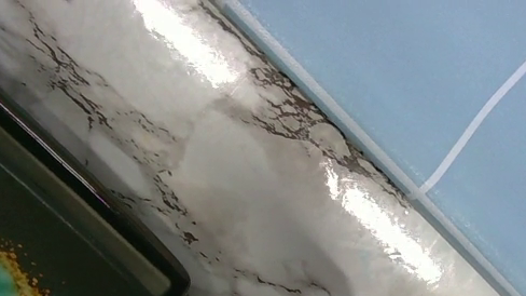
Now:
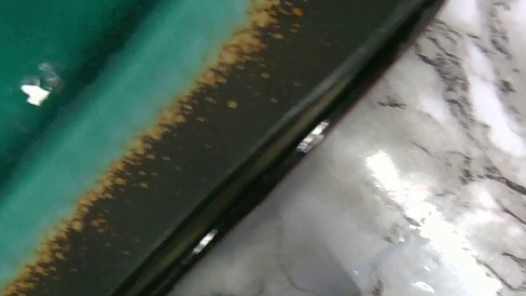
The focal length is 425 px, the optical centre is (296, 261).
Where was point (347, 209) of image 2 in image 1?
out of view
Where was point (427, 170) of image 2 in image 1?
out of view
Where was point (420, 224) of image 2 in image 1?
out of view
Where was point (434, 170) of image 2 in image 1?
out of view
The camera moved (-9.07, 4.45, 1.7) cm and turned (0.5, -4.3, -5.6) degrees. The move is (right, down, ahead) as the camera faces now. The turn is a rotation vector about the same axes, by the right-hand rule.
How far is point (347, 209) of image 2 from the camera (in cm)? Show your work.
Match in image 1: out of view, so can't triangulate
Depth ≈ 14.2 cm
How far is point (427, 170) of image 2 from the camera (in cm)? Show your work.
Match in image 1: out of view, so can't triangulate
Depth ≈ 13.9 cm
